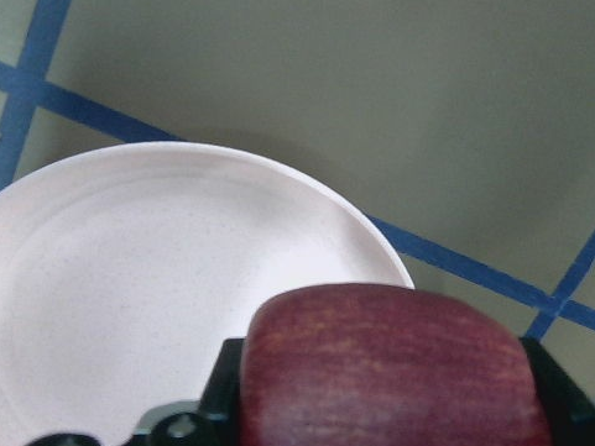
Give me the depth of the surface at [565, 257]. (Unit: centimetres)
29.3 cm
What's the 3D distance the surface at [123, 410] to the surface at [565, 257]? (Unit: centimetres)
23.6 cm
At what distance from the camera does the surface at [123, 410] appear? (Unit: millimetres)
288 mm
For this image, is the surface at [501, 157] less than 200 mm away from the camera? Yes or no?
no
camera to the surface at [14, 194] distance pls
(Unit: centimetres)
23.4 cm
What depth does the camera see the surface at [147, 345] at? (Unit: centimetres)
28.0 cm
